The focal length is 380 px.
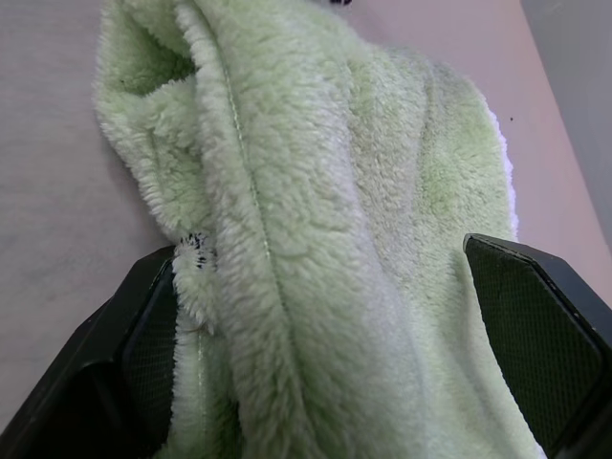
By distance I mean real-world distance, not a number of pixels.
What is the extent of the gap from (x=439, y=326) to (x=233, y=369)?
0.07 m

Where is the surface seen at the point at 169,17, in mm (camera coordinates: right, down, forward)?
(-25, -40, 71)

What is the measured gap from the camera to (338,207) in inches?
2.50

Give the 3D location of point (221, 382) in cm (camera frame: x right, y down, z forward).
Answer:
(-1.6, 3.0, 7.3)

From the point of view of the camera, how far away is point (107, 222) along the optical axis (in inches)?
3.27

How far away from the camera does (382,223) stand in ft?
0.32

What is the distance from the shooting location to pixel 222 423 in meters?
0.07

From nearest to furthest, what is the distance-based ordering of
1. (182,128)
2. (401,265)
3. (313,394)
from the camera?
1. (313,394)
2. (182,128)
3. (401,265)

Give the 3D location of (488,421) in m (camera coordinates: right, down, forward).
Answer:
(0.046, 0.048, 0.093)

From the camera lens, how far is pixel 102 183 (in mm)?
84

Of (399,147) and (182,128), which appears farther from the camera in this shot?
(399,147)

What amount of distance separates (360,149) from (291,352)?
0.172 feet

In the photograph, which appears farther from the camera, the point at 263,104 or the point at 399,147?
the point at 399,147

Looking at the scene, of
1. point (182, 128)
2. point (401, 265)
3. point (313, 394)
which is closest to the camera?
point (313, 394)

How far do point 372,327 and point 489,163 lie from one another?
9.5 centimetres

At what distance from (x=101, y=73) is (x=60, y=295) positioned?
49mm

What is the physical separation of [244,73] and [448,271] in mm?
80

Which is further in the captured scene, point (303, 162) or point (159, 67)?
point (159, 67)

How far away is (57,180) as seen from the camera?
0.08 metres

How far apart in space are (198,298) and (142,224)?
0.02m

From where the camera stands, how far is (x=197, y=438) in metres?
0.07

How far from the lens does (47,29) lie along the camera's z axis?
8.4 centimetres

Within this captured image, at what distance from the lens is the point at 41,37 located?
0.08 meters
